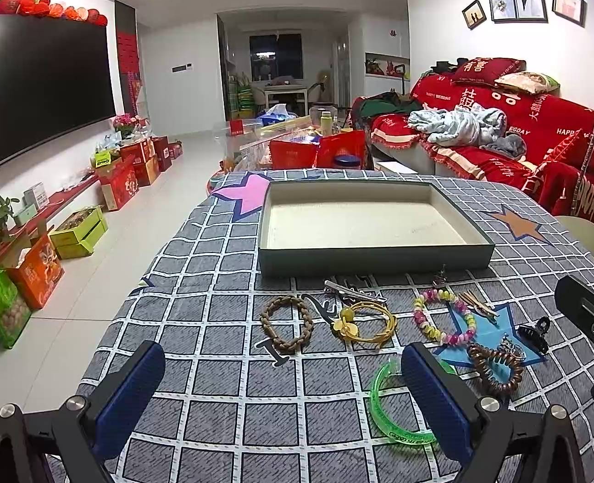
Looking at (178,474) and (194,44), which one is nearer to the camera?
(178,474)

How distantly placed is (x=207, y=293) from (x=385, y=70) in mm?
5180

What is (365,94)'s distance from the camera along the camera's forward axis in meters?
4.356

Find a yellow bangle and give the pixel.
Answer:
(364,323)

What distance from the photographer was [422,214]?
0.431 metres

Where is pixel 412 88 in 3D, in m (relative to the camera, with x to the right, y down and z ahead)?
(1.485, -1.968, 3.027)

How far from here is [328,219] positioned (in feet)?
1.367

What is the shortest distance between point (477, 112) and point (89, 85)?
3.246 m

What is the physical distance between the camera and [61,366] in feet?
2.381

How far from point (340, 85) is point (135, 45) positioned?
13.069 ft

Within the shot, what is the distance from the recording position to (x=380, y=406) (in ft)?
0.544

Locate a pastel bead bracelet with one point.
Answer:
(444, 317)

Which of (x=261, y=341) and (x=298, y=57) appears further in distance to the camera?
(x=298, y=57)

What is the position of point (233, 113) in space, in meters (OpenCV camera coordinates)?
(-1.205, -2.535, 5.066)

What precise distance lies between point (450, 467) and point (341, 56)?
20.280ft

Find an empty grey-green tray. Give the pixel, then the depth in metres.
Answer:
(370, 261), 0.297 metres

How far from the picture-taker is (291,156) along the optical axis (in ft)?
2.968

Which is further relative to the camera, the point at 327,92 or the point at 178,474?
the point at 327,92

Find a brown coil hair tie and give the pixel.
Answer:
(495, 369)

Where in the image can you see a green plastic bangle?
(397, 412)

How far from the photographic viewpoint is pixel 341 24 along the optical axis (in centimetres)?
426.3

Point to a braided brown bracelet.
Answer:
(286,323)

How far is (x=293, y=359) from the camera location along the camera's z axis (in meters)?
0.214
